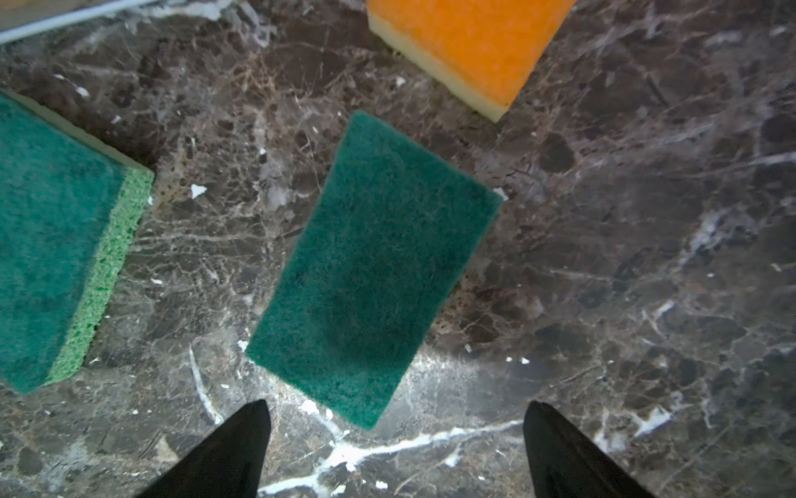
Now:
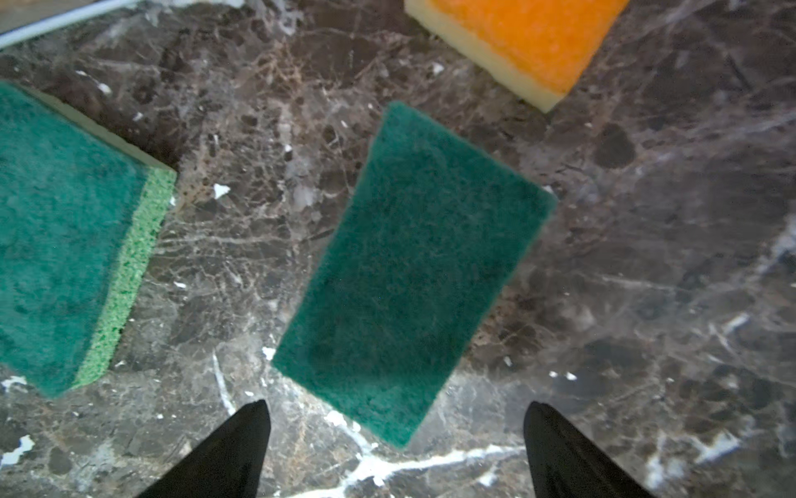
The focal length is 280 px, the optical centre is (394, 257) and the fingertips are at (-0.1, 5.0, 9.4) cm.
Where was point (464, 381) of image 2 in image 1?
[429, 368]
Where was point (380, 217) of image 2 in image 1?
[346, 214]
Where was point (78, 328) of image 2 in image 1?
[53, 323]
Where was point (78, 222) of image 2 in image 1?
[55, 219]
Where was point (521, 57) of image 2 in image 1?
[470, 73]
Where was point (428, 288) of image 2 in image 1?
[391, 279]
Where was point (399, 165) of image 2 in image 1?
[363, 167]
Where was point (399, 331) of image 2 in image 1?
[365, 320]
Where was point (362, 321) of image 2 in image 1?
[331, 311]
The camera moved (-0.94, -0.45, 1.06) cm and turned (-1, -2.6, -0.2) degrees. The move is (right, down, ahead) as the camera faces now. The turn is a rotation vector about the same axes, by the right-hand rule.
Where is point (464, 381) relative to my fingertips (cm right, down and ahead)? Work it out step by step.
Same point in image 1: (429, 368)
Lens distortion: small
With the camera's turn undone = (429, 368) rotated by (1, 2.6, 0.2) degrees = (441, 363)
Shift in x = 441 − 464 = -23 px
Pixels from centre = 441 − 394 = 47 px
Depth = (focal length × move right − pixels from centre × move ahead) / shift = (280 × (-0.94) − 47 × 1.06) / (-23) = (-263.2 − 49.82) / (-23) = -313.02 / (-23) = 13.6 cm
Right of the camera ≈ 3.4 cm
Down from the camera ≈ 5.6 cm
Offset = (right, down, depth) − fingertips = (3.4, 5.6, 13.6) − (-0.1, 5.0, 9.4) = (3.5, 0.6, 4.2) cm
Between the fingers? no
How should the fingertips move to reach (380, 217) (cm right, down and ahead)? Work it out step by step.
Same point in image 1: (346, 214)
Lens distortion: small
With the camera's turn undone = (346, 214) rotated by (1, 2.6, 0.2) degrees = (359, 209)
Shift in x = 359 − 380 = -21 px
Pixels from centre = 359 − 394 = -35 px
Depth = (focal length × move right − pixels from centre × move ahead) / shift = (280 × (-0.94) − (-35) × 1.06) / (-21) = (-263.2 − (-37.1)) / (-21) = -226.1 / (-21) = 10.8 cm
Right of the camera = (x − centre x) × depth / focal length = (380 − 394) × 10.8 / 280 = -0.5 cm
Down from the camera = (y − centre y) × depth / focal length = (217 − 257) × 10.8 / 280 = -1.5 cm
Offset = (right, down, depth) − fingertips = (-0.5, -1.5, 10.8) − (-0.1, 5.0, 9.4) = (-0.4, -6.5, 1.4) cm
Between the fingers? no
